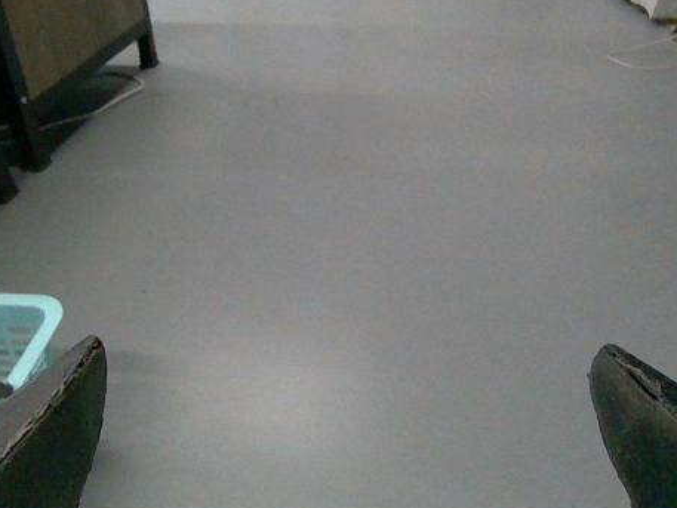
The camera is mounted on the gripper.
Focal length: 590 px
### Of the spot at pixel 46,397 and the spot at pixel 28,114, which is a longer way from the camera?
the spot at pixel 28,114

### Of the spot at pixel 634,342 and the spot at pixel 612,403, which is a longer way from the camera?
the spot at pixel 634,342

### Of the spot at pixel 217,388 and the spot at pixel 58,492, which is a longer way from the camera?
the spot at pixel 217,388

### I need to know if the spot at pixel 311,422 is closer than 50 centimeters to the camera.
nope

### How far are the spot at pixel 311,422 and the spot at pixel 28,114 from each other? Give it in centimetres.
about 84.3 centimeters

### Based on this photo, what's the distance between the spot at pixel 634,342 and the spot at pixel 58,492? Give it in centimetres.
about 86.9 centimeters

